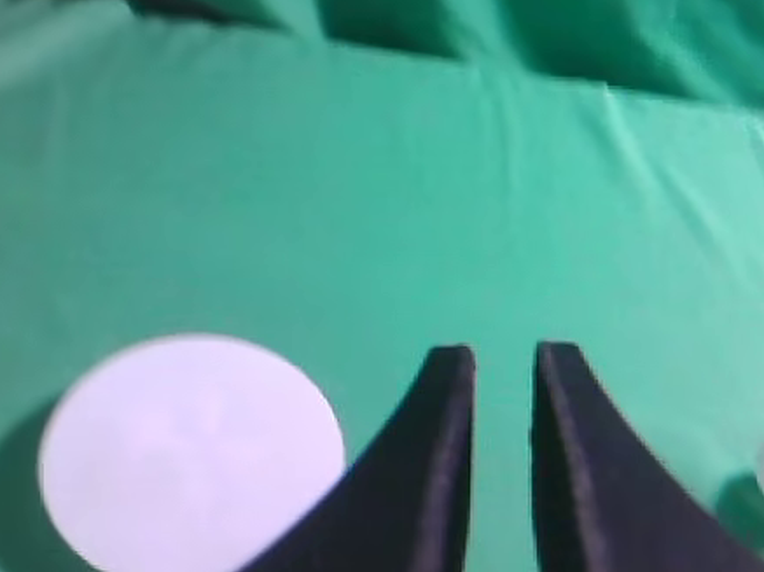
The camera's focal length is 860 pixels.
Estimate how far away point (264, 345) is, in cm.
41.6
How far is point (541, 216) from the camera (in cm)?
55.5
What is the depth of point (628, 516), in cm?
7.7
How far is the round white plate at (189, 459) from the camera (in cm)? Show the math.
Physical size ≈ 11.4 cm
Edge pixels: (72, 546), (291, 364)
Apparent size = √((291 - 72)² + (546 - 364)²) = 285 px
Depth = focal length × physical size / apparent size = 860 × 11.4 / 285 = 34.4 cm
